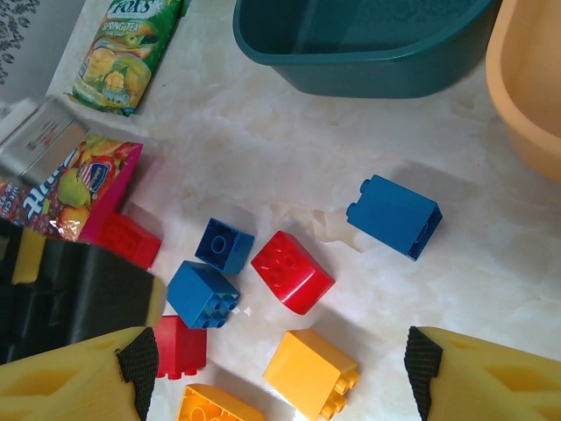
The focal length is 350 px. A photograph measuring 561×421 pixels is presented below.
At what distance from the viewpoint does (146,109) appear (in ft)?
1.23

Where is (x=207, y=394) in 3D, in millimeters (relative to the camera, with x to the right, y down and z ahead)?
(-49, 120, 229)

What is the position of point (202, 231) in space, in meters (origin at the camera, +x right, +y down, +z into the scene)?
(-0.067, 0.015, 0.292)

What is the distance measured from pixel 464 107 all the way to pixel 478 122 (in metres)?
0.01

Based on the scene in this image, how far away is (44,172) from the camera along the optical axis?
16.8 cm

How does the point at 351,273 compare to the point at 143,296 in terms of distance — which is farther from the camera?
the point at 351,273

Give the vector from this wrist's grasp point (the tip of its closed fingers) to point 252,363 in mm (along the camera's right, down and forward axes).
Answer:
(-21, 69, 148)

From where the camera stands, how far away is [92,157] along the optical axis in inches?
13.39

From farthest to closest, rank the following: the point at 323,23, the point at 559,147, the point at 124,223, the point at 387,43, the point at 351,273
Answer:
1. the point at 124,223
2. the point at 323,23
3. the point at 387,43
4. the point at 351,273
5. the point at 559,147

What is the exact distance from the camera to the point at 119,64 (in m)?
0.38

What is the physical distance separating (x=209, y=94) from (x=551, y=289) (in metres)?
0.30

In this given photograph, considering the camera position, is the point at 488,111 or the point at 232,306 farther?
the point at 232,306

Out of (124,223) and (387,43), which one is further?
(124,223)

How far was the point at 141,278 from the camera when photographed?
0.17 meters

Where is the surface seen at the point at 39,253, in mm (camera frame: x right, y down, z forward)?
(-107, 18, 151)

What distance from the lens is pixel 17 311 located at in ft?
0.45

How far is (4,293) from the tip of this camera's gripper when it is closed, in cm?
11.6

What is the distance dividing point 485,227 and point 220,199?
194 mm

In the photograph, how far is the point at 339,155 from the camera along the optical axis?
24.5 centimetres

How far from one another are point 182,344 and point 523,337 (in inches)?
8.11

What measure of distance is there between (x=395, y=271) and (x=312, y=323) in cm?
6.4

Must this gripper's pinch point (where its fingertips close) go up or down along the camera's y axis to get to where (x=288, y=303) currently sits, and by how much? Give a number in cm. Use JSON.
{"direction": "down", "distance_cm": 2.2}

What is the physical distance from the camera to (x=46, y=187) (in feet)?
1.14

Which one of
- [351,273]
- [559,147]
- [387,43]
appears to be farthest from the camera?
[387,43]

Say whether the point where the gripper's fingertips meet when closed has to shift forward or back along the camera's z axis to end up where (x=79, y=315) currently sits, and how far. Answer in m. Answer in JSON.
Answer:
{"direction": "forward", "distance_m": 0.051}

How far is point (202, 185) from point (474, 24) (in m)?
0.23

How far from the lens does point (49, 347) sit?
0.14m
